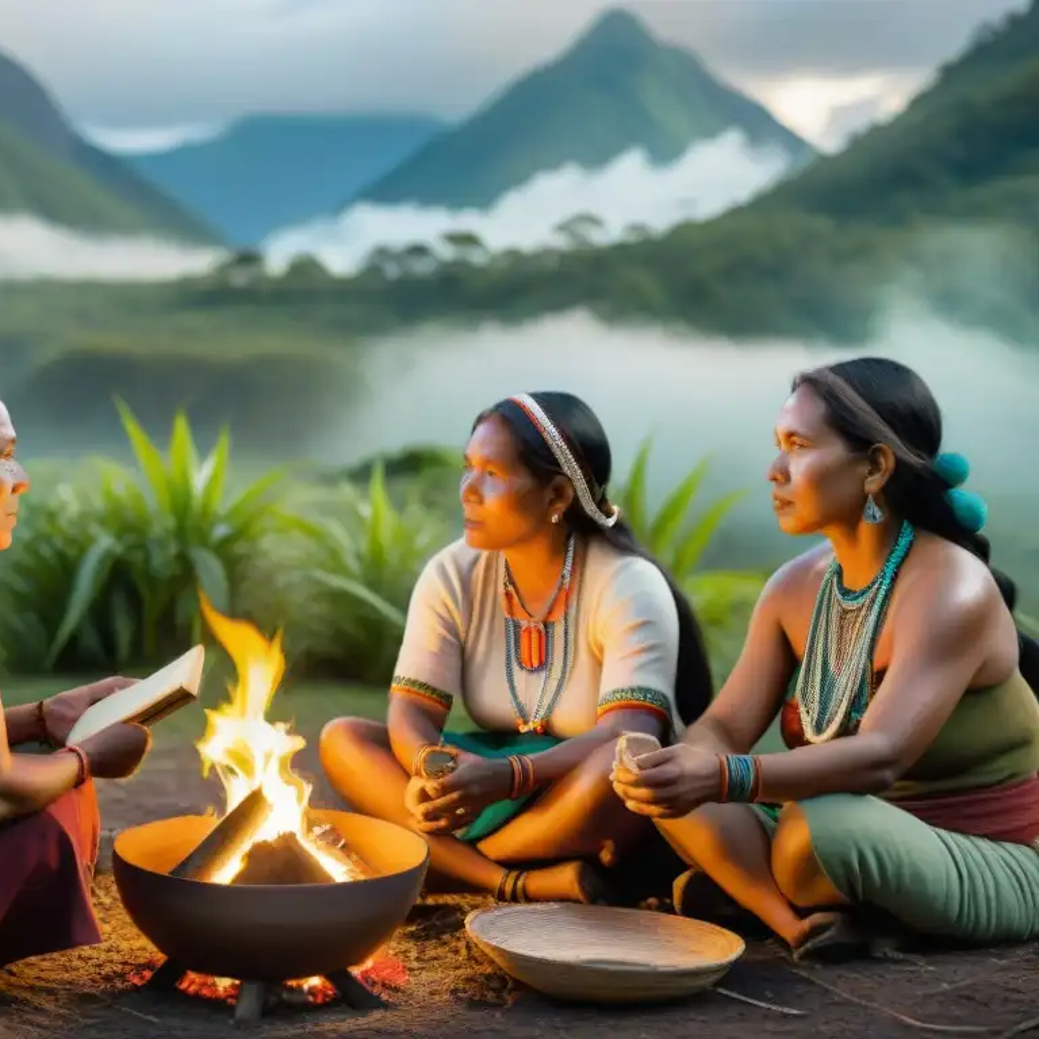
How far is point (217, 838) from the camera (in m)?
3.20
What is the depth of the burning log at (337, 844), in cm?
358.6
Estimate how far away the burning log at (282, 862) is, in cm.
319.1
